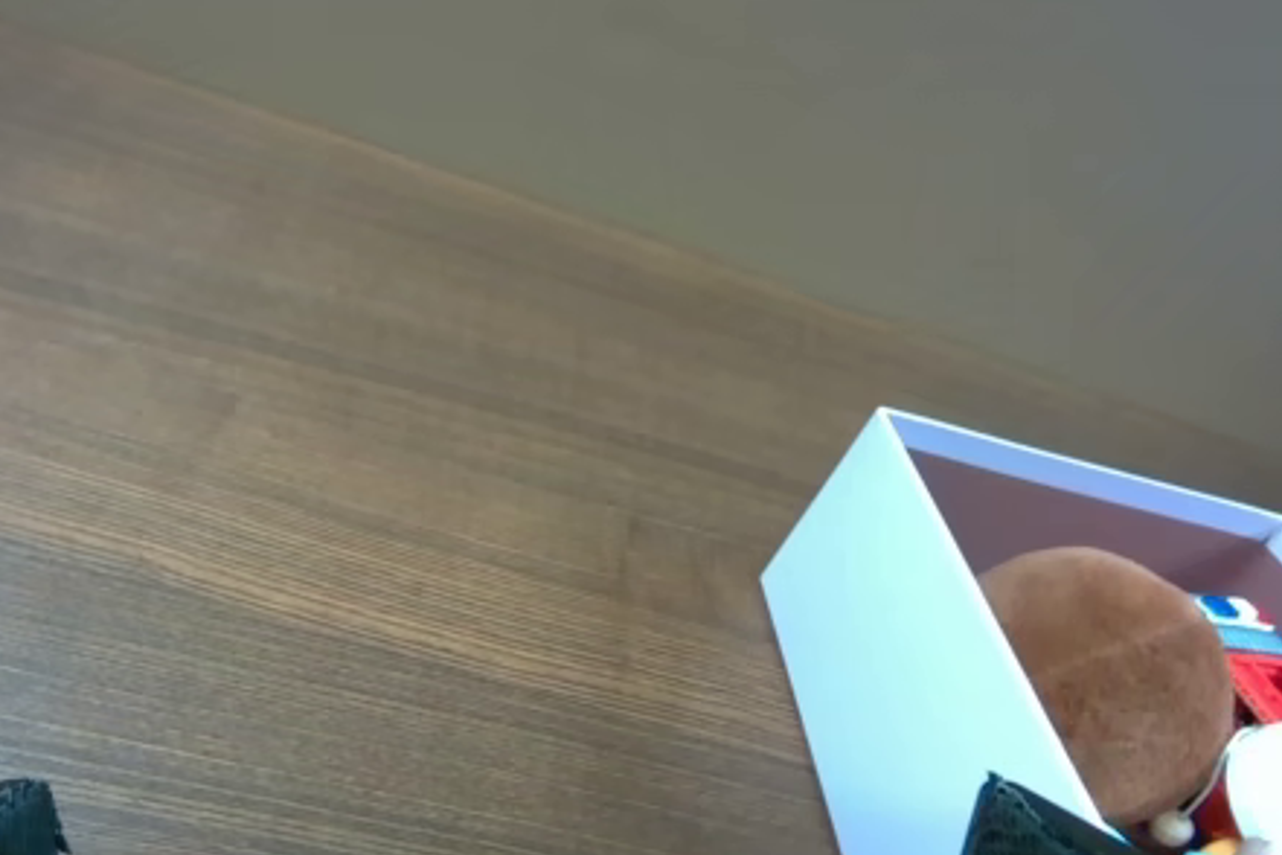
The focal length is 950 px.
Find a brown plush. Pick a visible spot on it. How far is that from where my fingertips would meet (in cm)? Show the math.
Where the fingertips would meet: at (506, 827), depth: about 9.5 cm
Brown plush: at (1117, 649), depth: about 28.3 cm
Forward = object depth - fingertip depth = 28.3 - 9.5 = 18.8 cm
Right of the fingertips: about 18.3 cm
Down from the fingertips: about 1.4 cm
Distance = sqrt(forward^2 + right^2 + down^2) = sqrt(18.8^2 + 18.3^2 + 1.4^2) = 26.3 cm
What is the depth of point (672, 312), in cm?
54.1
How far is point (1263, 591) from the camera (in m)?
0.373
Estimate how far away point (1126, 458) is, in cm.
58.6
